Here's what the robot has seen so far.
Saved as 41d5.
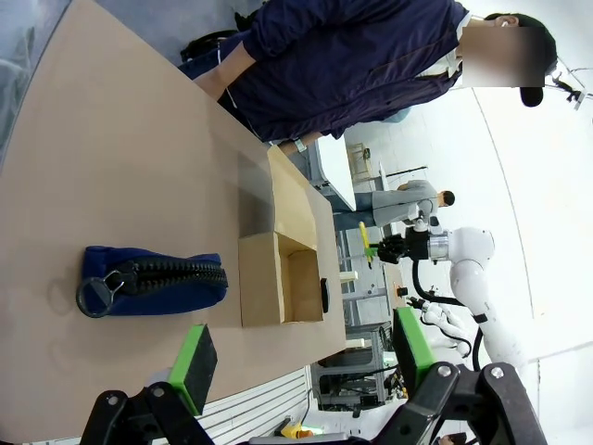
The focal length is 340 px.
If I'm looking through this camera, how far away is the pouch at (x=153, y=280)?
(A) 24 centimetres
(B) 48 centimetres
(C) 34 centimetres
C
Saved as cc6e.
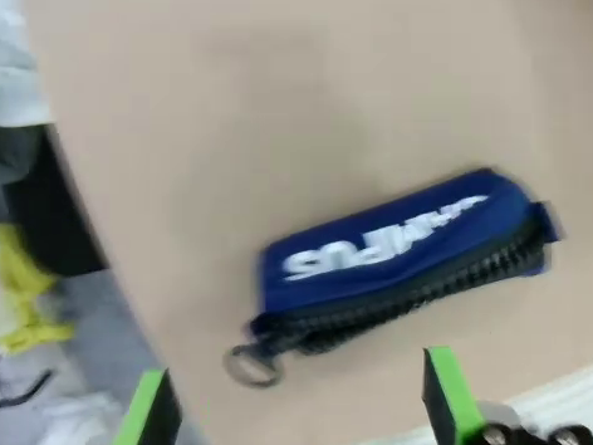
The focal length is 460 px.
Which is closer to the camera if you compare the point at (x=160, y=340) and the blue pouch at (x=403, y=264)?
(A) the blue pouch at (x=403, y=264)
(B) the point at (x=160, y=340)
A
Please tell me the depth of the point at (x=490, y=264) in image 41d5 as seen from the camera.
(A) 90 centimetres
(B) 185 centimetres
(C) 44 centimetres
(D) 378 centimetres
D
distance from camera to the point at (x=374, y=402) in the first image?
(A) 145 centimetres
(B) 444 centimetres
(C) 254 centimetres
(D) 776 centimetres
C
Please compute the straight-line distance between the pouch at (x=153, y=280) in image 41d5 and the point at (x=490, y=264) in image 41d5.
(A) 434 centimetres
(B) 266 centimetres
A
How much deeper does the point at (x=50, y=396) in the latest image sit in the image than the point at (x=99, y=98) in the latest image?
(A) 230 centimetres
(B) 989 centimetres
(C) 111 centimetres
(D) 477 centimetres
C
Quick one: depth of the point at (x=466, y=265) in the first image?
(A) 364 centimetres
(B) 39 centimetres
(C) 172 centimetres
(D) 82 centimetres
D
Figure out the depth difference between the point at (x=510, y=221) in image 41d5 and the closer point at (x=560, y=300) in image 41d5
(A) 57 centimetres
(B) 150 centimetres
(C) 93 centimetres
A
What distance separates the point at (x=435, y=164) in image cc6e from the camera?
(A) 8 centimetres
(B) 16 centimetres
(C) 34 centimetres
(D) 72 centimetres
C
